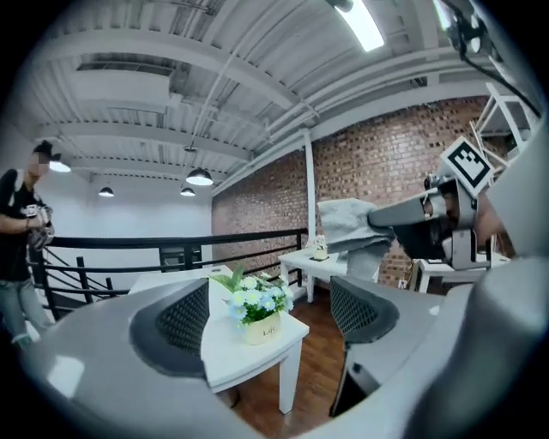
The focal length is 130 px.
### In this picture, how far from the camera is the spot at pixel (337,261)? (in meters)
0.900 meters

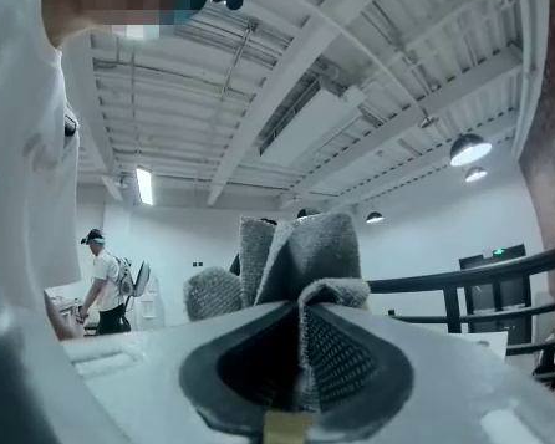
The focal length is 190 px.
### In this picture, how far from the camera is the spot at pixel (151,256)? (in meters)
3.460 meters

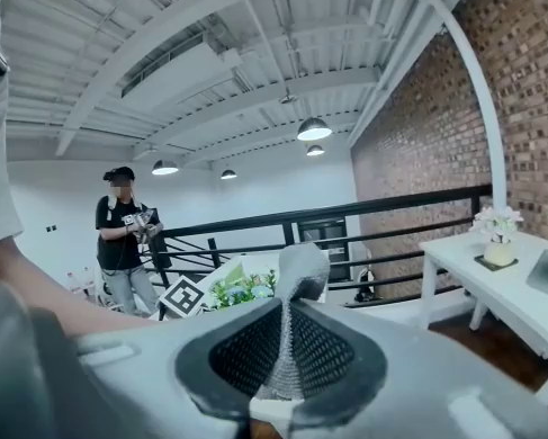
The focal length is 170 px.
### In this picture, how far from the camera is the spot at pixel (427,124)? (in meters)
1.237 meters

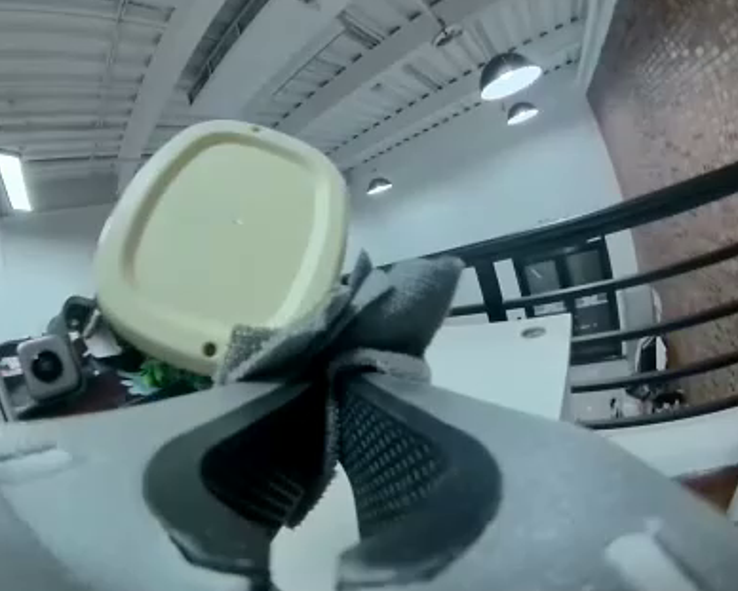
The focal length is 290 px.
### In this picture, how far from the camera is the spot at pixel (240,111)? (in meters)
2.113 meters

